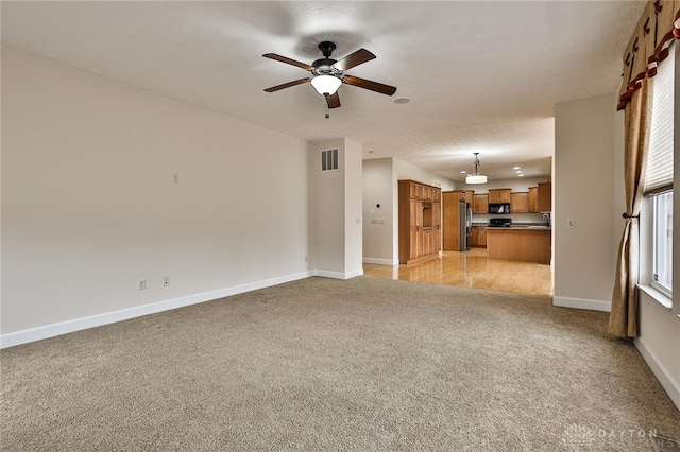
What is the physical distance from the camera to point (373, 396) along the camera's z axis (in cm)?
216

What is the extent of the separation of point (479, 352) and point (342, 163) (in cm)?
429

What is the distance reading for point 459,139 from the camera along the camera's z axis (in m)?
6.41

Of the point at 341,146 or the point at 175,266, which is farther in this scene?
the point at 341,146

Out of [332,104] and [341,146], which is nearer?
[332,104]

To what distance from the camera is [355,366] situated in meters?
2.60

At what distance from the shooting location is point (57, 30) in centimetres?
277

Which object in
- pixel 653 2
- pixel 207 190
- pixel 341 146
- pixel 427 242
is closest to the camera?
pixel 653 2

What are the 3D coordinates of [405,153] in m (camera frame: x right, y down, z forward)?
(1.52, -1.69, 7.66)

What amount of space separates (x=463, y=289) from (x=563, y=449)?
3822 millimetres

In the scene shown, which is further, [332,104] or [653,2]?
[332,104]

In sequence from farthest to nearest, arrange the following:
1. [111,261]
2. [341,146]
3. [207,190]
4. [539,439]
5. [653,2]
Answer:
1. [341,146]
2. [207,190]
3. [111,261]
4. [653,2]
5. [539,439]

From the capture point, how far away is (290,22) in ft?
8.67

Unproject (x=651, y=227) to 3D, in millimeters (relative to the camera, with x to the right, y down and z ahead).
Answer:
(2737, 14, 2898)

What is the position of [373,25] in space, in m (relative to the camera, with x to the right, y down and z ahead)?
(0.27, -1.63, 2.68)

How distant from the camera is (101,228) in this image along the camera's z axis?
12.0 ft

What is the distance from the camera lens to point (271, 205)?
5.77m

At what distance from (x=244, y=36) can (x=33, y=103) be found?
2.21m

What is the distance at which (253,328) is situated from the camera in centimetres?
352

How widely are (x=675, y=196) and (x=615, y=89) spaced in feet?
9.03

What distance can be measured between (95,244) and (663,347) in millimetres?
5153

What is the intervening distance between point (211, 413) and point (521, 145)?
7312 mm

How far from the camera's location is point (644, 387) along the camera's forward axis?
224cm
